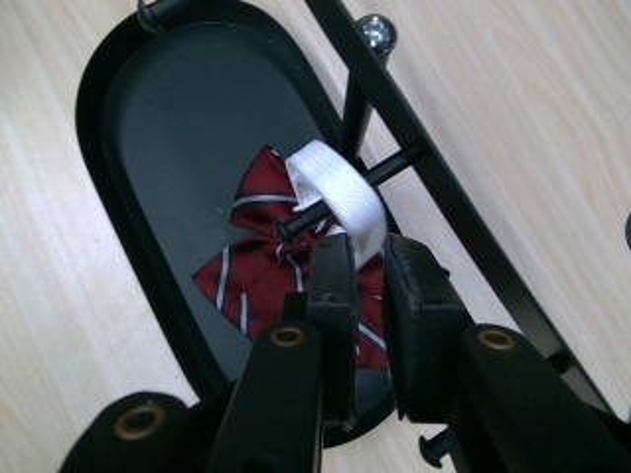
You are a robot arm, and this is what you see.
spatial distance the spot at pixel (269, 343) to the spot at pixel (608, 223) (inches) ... 12
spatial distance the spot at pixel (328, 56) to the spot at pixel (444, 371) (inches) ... 11
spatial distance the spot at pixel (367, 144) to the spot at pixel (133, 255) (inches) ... 7
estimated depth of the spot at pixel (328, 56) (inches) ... 12
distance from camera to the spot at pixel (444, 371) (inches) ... 3
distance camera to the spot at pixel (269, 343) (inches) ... 3
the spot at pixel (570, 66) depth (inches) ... 12
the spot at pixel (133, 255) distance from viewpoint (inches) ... 11
